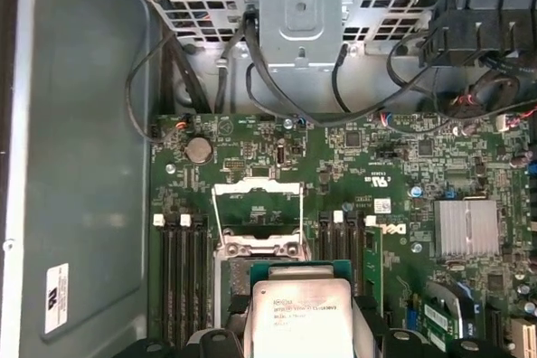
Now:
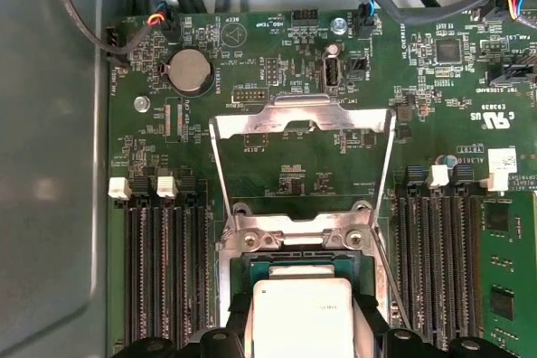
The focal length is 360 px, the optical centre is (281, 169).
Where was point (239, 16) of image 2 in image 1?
[228, 116]
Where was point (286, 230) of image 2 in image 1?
[252, 244]
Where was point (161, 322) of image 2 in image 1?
[180, 297]
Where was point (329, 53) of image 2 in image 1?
[279, 144]
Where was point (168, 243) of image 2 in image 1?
[185, 251]
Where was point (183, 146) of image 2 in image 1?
[194, 194]
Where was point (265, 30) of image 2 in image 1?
[244, 125]
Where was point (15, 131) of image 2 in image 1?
[113, 196]
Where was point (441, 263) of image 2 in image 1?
hidden
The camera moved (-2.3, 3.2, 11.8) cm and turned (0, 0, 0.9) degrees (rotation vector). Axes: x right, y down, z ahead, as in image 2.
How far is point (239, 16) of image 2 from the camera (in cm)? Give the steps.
Same point in image 1: (228, 116)
Lens distortion: small
Without the rotation = (228, 116) rotated by (0, 0, -0.9) degrees = (227, 117)
Disparity in y = 117 - 16 = 101 px
Pixels from centre = 117 - 169 = -52 px
Depth = (focal length * move down - pixels from centre * move ahead) / disparity = (360 * 3.2 - (-52) * 11.8) / 101 = (1152 - (-613.6)) / 101 = 1765.6 / 101 = 17.5 cm
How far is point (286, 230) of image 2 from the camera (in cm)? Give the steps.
Same point in image 1: (252, 244)
Lens distortion: small
Without the rotation = (252, 244) rotated by (0, 0, -0.9) degrees = (253, 244)
Disparity in x = 253 - 286 = -33 px
Pixels from centre = 253 - 281 = -28 px
Depth = (focal length * move right - pixels from centre * move ahead) / disparity = (360 * (-2.3) - (-28) * 11.8) / (-33) = (-828 - (-330.4)) / (-33) = -497.6 / (-33) = 15.1 cm
